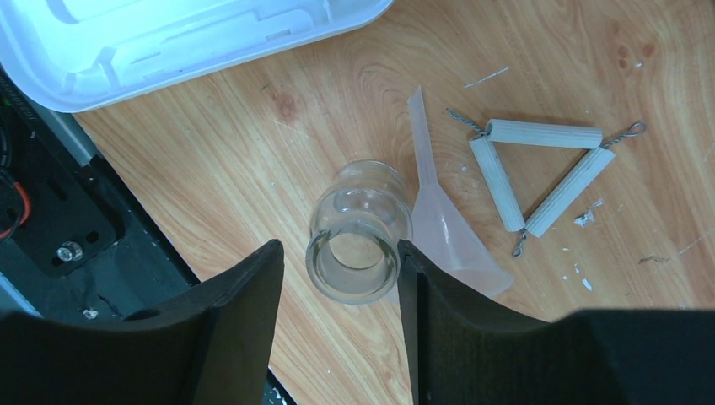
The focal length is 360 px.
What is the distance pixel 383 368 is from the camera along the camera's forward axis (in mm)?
244

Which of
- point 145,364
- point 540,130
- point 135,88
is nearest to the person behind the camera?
point 145,364

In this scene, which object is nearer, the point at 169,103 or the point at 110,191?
the point at 169,103

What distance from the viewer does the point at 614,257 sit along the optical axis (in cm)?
20.0

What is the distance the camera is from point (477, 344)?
4.9cm

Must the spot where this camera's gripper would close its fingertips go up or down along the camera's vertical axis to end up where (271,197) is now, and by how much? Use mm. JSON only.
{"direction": "up", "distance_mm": 21}

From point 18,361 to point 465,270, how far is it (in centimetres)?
20.5

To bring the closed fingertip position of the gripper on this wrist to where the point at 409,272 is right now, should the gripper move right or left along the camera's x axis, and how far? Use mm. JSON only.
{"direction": "right", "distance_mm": 22}

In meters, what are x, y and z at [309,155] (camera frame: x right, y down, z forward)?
(-0.025, -0.025, 0.203)

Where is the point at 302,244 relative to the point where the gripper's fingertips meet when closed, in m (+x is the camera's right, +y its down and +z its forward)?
(-0.026, 0.007, 0.072)

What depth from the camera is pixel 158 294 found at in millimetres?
246

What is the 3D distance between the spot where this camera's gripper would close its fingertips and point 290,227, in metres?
0.08

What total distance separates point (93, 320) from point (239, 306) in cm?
23.7

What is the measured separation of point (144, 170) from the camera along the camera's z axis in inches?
8.62

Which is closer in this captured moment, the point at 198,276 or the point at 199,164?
the point at 199,164

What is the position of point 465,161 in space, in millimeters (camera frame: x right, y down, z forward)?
(59, -21, 194)

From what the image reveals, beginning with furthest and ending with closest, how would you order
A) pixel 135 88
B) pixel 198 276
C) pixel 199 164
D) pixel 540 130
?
pixel 198 276, pixel 199 164, pixel 135 88, pixel 540 130

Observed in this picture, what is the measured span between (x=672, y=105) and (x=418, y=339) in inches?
7.03

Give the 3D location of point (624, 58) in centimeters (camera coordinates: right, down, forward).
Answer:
(12.7, -6.7, 16.9)

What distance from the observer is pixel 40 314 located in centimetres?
26.0

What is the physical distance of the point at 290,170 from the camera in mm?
207

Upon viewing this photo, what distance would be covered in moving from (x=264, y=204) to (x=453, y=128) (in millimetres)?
116

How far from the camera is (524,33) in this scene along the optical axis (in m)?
0.17

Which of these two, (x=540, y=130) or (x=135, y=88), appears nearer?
(x=540, y=130)

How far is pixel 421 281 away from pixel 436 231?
115 millimetres

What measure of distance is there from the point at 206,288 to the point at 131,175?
0.17 metres

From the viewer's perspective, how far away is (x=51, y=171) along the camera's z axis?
0.22m
